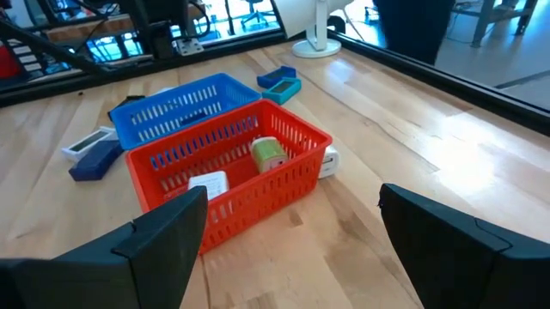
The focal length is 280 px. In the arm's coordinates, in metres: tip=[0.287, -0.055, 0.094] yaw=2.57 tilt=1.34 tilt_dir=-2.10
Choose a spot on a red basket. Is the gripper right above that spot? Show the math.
Red basket: pixel (204, 149)
Spot straight below the gripper: below the image
Offset right in the image ≈ -0.097 m
Offset up in the image ≈ 0.167 m
Image right, in the arm's axes = (cos(yaw), sin(yaw)) = (cos(2.57), sin(2.57)) = (-0.841, 0.541)
Image up, in the arm's axes = (-sin(yaw), cos(yaw)) = (-0.541, -0.841)
Move = offset right * image right + offset up * image up = -0.097 * (-0.841, 0.541) + 0.167 * (-0.541, -0.841) = (-0.009, -0.193) m
New position = tip + move = (0.287, -0.055) + (-0.009, -0.193) = (0.278, -0.248) m
Length of the move = sqrt((-0.009)^2 + (-0.193)^2) = 0.193 m
Lined up (within 0.02 m)? 0.193 >= 0.02, so no
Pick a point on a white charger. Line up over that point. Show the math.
White charger: pixel (331, 160)
Spot straight below the gripper: below the image
Offset right in the image ≈ 0.030 m
Offset up in the image ≈ 0.143 m
Image right, in the arm's axes = (cos(yaw), sin(yaw)) = (cos(2.57), sin(2.57)) = (-0.841, 0.541)
Image up, in the arm's axes = (-sin(yaw), cos(yaw)) = (-0.541, -0.841)
Move = offset right * image right + offset up * image up = 0.030 * (-0.841, 0.541) + 0.143 * (-0.541, -0.841) = (-0.103, -0.104) m
New position = tip + move = (0.287, -0.055) + (-0.103, -0.104) = (0.184, -0.159) m
Length of the move = sqrt((-0.103)^2 + (-0.104)^2) = 0.146 m
Lined up to begin with (within 0.02 m)? 0.146 >= 0.02, so no
